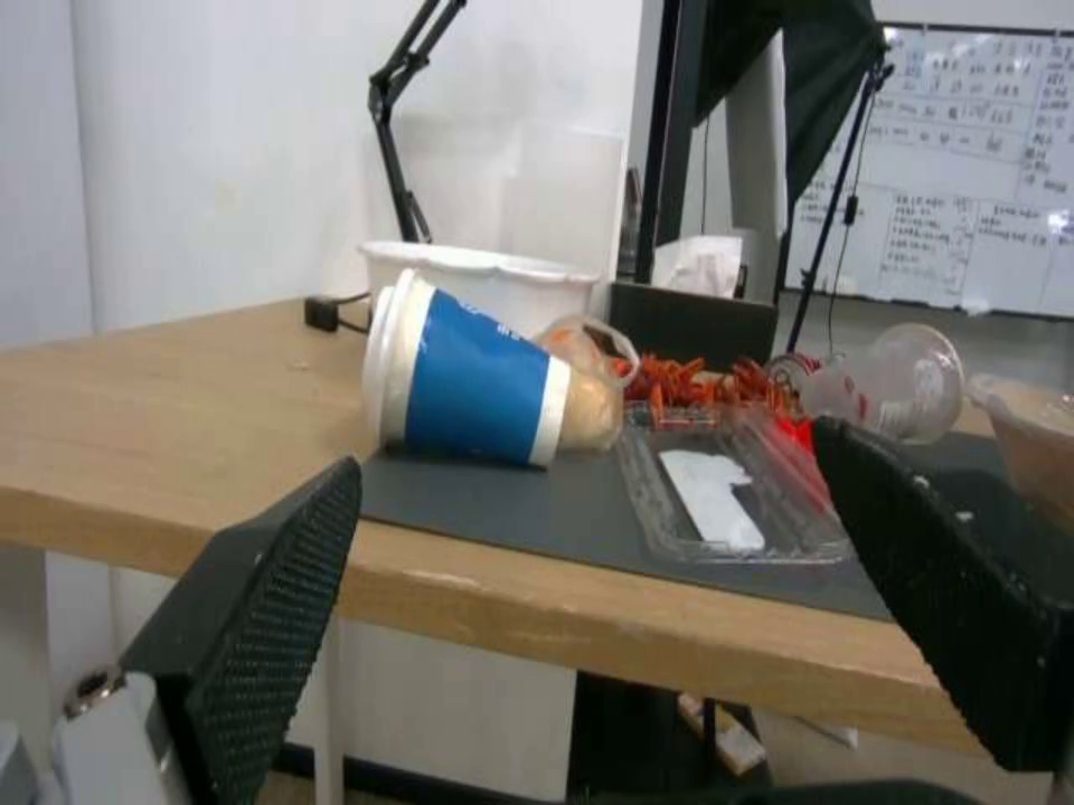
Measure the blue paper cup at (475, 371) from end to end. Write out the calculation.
Real span ≈ 12.2 cm
Edges: (367, 351), (566, 388)
Span in the image = √((566 − 367)² + (388 − 351)²) = 202 px
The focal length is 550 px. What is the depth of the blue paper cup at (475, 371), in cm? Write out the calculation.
Distance from the camera = focal length × real span / span in the image = 550 × 12.2 / 202 = 33.2 cm
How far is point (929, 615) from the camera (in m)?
0.087
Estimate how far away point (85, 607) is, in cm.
95.7
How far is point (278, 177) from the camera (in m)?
0.875
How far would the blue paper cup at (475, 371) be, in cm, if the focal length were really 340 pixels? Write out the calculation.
Distance from the camera = focal length × real span / span in the image = 340 × 12.2 / 202 = 20.5 cm
